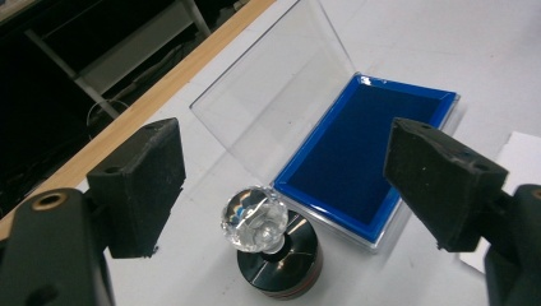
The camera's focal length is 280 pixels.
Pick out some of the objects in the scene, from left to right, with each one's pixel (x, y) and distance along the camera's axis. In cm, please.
stamp with crystal handle: [280, 254], 16.4 cm
blue ink pad: [336, 175], 19.8 cm
white paper: [521, 156], 18.0 cm

